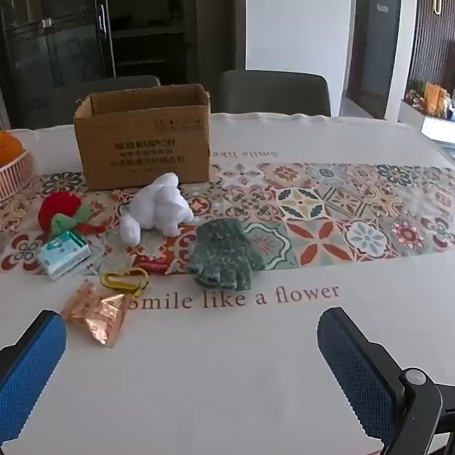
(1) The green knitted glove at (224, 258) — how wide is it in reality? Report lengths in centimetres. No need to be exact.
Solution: 9
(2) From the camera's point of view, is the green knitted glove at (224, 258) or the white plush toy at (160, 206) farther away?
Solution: white plush toy
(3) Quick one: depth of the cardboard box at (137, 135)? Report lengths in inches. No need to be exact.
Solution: 20
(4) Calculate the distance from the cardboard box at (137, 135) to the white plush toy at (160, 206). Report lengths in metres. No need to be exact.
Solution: 0.14
